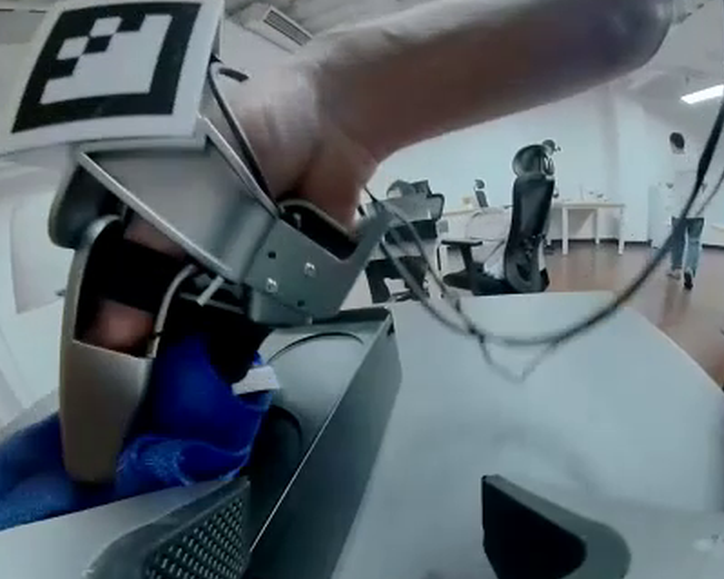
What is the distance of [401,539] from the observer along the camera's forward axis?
0.12 m

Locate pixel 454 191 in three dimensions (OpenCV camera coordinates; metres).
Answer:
(1.431, -1.563, 4.166)

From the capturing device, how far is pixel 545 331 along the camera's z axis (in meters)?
0.30

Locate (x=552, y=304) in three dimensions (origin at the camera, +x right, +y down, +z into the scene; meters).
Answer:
(0.290, 0.014, 0.370)

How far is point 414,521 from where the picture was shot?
0.13m

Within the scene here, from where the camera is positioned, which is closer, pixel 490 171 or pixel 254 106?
pixel 254 106

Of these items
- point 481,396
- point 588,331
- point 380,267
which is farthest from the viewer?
point 380,267

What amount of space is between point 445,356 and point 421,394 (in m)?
0.07

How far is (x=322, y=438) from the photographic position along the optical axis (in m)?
0.12

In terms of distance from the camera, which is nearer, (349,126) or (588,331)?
(349,126)

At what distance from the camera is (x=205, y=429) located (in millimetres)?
114

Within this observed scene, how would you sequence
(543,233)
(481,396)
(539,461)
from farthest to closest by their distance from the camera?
1. (543,233)
2. (481,396)
3. (539,461)

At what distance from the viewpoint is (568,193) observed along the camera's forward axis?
371.9 cm

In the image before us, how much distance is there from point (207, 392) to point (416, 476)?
14.6cm

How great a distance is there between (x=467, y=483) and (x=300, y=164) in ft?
0.69

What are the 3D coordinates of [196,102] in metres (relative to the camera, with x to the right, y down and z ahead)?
(-0.059, -0.071, 0.085)

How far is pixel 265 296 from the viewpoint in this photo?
121 mm

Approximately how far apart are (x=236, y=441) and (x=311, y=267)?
9.6cm

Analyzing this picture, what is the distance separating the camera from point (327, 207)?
0.431 feet

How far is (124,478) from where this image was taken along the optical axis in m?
0.08

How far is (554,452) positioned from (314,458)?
16.7 centimetres

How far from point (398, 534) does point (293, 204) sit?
19.0 cm

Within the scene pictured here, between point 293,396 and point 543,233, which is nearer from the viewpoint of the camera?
point 293,396
